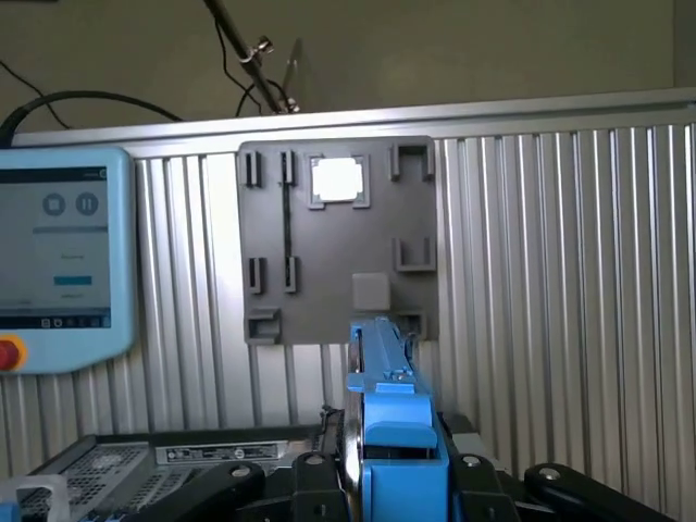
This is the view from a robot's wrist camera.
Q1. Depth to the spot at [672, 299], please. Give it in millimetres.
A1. 456 millimetres or so.

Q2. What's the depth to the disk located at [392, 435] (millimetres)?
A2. Depth: 108 millimetres.

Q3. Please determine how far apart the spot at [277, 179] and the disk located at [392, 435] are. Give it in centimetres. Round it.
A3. Straight line: 37 centimetres.

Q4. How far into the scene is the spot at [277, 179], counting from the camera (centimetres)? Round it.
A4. Somewhere near 44 centimetres.

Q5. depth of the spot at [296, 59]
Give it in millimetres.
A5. Looks like 1294 millimetres.

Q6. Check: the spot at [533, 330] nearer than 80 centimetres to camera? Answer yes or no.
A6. yes

